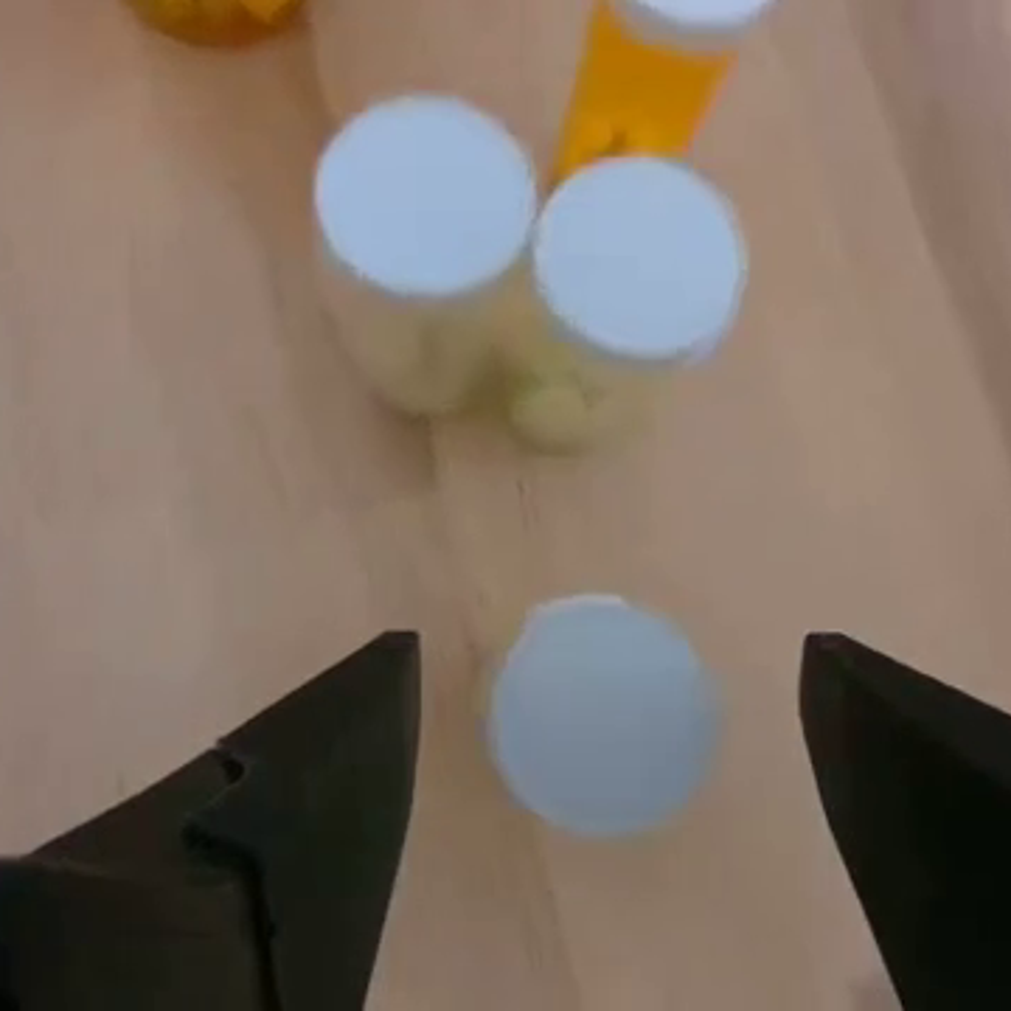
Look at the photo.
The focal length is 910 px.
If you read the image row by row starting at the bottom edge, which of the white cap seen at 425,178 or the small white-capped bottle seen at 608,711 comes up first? The small white-capped bottle.
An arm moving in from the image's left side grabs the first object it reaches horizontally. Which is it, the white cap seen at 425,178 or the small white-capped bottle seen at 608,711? The white cap.
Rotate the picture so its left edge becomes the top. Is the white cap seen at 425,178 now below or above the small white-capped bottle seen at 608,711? Above.
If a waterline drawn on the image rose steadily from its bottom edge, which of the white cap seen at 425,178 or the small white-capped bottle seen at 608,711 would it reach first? The small white-capped bottle.
